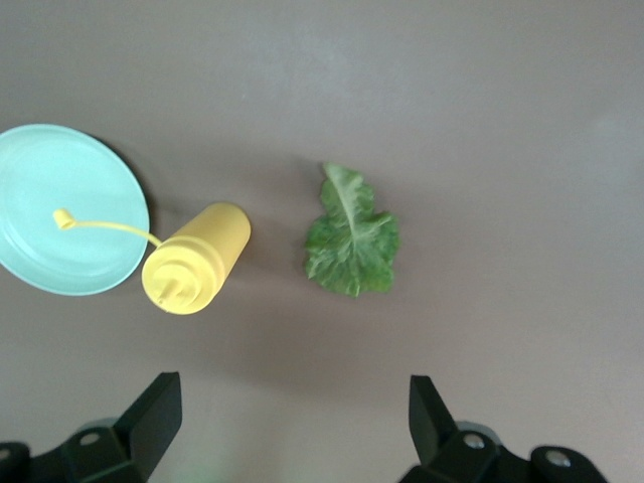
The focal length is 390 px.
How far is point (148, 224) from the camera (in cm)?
45.1
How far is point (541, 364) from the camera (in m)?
0.542
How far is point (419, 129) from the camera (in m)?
0.440
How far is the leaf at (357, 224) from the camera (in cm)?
49.1
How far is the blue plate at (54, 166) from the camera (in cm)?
46.6
